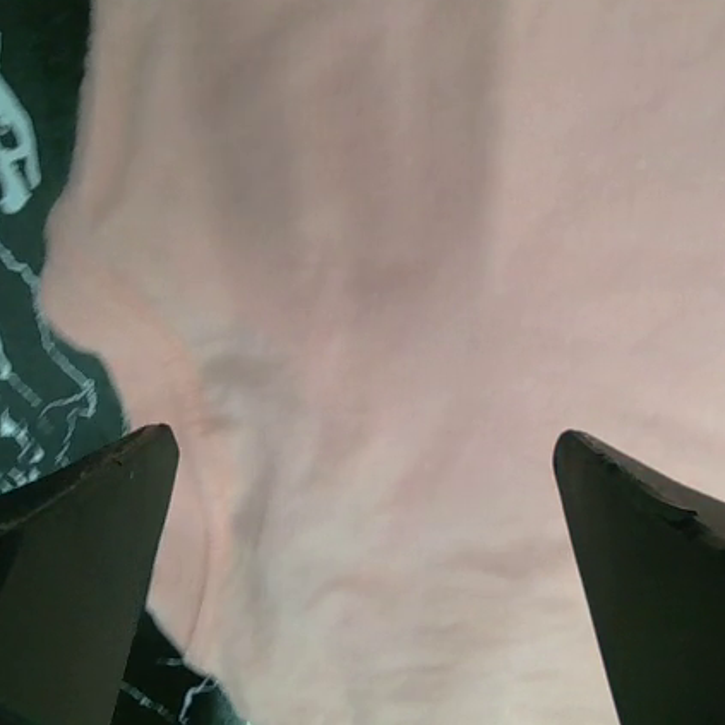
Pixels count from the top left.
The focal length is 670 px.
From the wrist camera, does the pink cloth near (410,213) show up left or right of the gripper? right
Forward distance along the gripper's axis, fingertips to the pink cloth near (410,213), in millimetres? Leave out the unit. 85
